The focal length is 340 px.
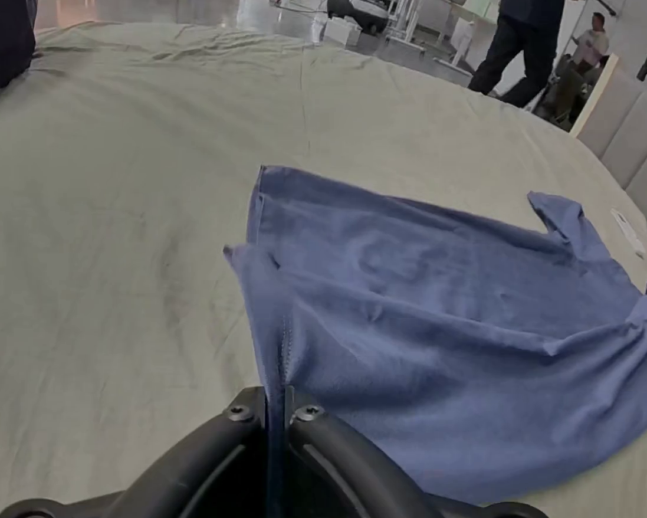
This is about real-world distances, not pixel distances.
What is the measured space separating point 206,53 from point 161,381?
0.656 m

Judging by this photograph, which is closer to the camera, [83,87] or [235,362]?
[235,362]

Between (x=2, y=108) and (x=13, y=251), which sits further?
(x=2, y=108)

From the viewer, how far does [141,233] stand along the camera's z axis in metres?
0.264

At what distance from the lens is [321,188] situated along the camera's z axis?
34.9 centimetres

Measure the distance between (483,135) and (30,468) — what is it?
851mm

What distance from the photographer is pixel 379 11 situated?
3.105 metres

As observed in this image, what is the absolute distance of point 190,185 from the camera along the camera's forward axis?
320 mm

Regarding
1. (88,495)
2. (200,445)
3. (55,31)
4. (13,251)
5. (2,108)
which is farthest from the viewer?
(55,31)

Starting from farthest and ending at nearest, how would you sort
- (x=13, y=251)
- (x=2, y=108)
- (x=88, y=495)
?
(x=2, y=108), (x=13, y=251), (x=88, y=495)

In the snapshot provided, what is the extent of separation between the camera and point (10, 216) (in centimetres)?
22.6

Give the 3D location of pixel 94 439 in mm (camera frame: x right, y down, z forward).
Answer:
(-138, 116, 157)

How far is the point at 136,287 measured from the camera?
0.764 feet

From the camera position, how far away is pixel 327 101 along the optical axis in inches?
21.30

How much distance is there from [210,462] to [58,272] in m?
0.242

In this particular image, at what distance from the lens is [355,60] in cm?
76.6

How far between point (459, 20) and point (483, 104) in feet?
14.450

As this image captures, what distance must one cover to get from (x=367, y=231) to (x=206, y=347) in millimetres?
191

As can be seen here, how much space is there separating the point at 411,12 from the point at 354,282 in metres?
4.749

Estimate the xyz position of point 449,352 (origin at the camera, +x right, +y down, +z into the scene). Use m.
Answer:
(0.105, 0.077, 0.261)

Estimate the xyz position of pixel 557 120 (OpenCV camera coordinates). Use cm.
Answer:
(304.3, -167.9, 343.0)

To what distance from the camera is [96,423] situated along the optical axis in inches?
6.42
